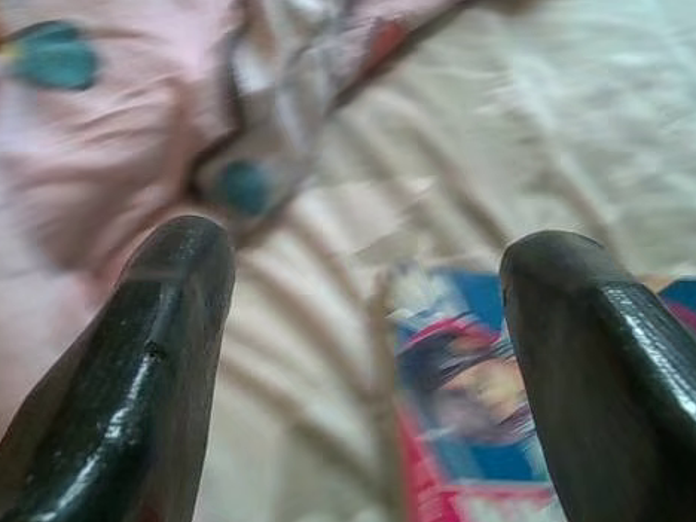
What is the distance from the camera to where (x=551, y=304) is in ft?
0.267

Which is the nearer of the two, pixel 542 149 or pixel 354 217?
pixel 354 217

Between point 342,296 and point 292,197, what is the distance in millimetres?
49

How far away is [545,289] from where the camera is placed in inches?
3.27

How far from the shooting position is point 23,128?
17.9 centimetres

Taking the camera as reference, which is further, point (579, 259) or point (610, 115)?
point (610, 115)

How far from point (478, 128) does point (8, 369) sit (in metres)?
0.232

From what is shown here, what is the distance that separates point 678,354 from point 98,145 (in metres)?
0.172

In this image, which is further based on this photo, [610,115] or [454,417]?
[610,115]

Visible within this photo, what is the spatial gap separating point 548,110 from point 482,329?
0.149 meters

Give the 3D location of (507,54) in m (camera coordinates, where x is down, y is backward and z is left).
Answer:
(-0.115, -0.331, -0.089)

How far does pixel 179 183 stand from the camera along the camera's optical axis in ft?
0.673

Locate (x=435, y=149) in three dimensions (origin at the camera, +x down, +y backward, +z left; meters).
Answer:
(-0.052, -0.278, -0.040)

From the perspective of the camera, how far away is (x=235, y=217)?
0.724 feet

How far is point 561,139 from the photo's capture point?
30.0 cm

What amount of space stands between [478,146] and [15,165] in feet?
0.648

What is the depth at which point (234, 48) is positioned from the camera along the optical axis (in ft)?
0.727

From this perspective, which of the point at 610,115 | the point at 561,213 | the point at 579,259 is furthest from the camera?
the point at 610,115

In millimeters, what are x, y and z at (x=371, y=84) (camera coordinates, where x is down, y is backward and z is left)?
(-88, -295, -11)

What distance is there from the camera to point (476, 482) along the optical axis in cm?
18.6

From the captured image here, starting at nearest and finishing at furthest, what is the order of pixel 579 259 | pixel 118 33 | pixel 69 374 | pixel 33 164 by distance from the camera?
pixel 69 374
pixel 579 259
pixel 33 164
pixel 118 33

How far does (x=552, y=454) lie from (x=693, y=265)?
222mm

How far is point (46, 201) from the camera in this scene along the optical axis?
16.8 centimetres
